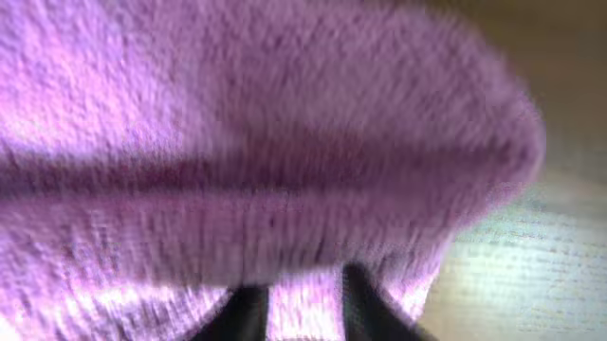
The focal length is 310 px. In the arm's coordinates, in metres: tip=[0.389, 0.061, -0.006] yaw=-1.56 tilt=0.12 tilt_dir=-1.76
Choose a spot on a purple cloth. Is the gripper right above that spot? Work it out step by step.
Purple cloth: at (253, 141)
Going straight down, the gripper lands at: (299, 280)
Gap right in the image ~ -0.012 m
Gap up in the image ~ 0.046 m
Image right, in the arm's axes = (cos(yaw), sin(yaw)) = (cos(-1.56), sin(-1.56)) = (0.011, -1.000)
Image up, in the arm's axes = (-sin(yaw), cos(yaw)) = (1.000, 0.011)
Move = gap right * image right + gap up * image up = -0.012 * (0.011, -1.000) + 0.046 * (1.000, 0.011) = (0.046, 0.013) m
Goal = tip + move = (0.389, 0.061) + (0.046, 0.013) = (0.435, 0.074) m
Distance to move = sqrt(0.046**2 + 0.013**2) = 0.048 m
Lined up (within 0.02 m)? 0.048 >= 0.02, so no
